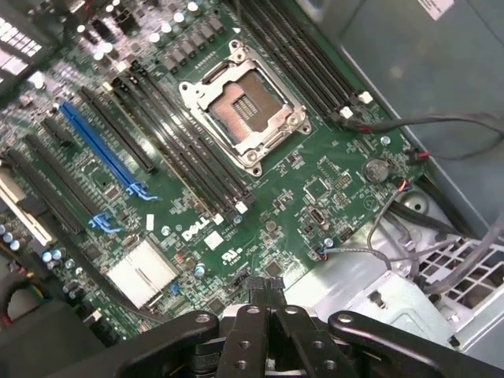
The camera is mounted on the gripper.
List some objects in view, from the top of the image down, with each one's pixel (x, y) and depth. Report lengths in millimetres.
- silver capacitor: [179, 18]; 257 mm
- black PCIe slot: [295, 26]; 262 mm
- black PCIe slot: [300, 63]; 263 mm
- black PCIe slot: [142, 115]; 264 mm
- blue PCIe slot: [75, 118]; 255 mm
- black RAM slot: [62, 137]; 258 mm
- black PCIe slot: [126, 140]; 261 mm
- green computer motherboard: [207, 140]; 266 mm
- black RAM slot: [187, 141]; 263 mm
- black PCIe slot: [32, 142]; 256 mm
- black PCIe slot: [194, 145]; 265 mm
- black PCIe slot: [234, 186]; 266 mm
- black PCIe slot: [226, 205]; 261 mm
- black cable: [398, 209]; 281 mm
- black cable: [450, 211]; 286 mm
- gray cable: [382, 213]; 251 mm
- black PCIe slot: [65, 216]; 259 mm
- gray cable: [405, 238]; 286 mm
- gray cable: [439, 287]; 199 mm

